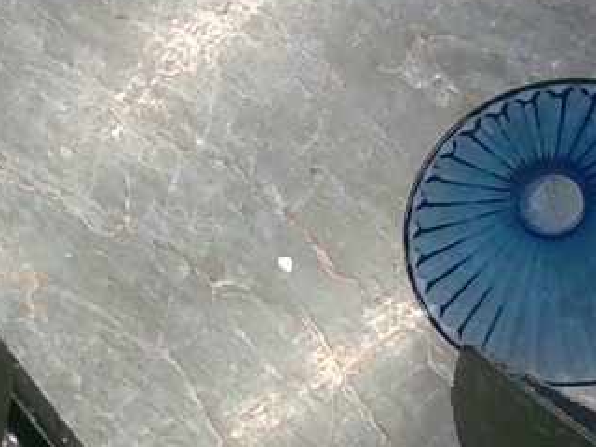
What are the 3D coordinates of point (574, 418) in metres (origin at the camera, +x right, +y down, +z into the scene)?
(0.037, 0.026, 0.109)

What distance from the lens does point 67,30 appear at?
36.5 cm

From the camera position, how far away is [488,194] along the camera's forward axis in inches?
11.95

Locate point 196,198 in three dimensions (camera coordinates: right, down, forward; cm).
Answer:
(-4.7, -1.1, 36.3)

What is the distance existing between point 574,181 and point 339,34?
110 mm

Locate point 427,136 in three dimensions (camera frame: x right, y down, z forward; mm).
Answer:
(52, -35, 334)

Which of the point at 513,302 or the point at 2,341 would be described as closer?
the point at 513,302

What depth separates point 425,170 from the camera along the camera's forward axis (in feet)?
0.842

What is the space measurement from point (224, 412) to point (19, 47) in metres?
0.198

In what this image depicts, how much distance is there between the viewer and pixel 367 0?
33.0 cm

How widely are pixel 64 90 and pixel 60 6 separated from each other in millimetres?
37

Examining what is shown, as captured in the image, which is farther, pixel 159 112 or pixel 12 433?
pixel 12 433

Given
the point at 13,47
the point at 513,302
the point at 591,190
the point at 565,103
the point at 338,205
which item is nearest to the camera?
the point at 565,103

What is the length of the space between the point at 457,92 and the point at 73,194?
0.596 feet

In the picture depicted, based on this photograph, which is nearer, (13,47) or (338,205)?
(338,205)

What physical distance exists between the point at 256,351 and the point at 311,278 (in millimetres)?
45

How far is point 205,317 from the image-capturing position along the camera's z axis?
1.223ft

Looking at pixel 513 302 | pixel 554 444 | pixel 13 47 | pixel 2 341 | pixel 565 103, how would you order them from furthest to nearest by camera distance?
pixel 2 341 > pixel 13 47 > pixel 513 302 > pixel 565 103 > pixel 554 444

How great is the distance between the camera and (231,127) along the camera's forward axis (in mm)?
353

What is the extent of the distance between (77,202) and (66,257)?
2.9 centimetres

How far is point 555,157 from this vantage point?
0.308 m

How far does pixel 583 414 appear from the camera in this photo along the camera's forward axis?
4.36 inches

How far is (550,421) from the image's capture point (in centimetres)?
10.7
